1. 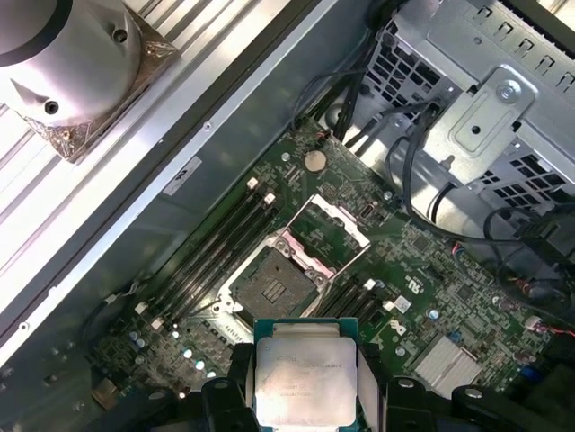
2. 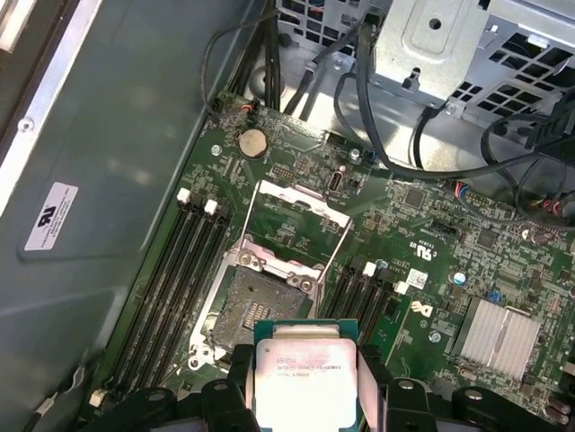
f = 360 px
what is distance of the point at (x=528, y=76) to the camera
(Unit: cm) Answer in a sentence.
The depth is 21.5 cm.
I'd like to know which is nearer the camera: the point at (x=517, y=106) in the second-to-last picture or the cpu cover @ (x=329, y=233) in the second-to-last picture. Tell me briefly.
Looks like the point at (x=517, y=106) in the second-to-last picture.
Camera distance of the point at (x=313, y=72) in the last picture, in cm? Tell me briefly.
Roughly 27.6 cm from the viewpoint.
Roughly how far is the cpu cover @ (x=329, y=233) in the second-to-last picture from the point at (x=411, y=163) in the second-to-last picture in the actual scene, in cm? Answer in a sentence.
It's about 9.6 cm.
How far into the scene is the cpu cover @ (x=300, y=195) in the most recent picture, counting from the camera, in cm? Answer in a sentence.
The cpu cover @ (x=300, y=195) in the most recent picture sits about 25.7 cm away.
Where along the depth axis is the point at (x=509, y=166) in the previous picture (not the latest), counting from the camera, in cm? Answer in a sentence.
Its depth is about 28.5 cm.
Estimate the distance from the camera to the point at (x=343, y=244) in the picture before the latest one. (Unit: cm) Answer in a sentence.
It's about 32.6 cm away.
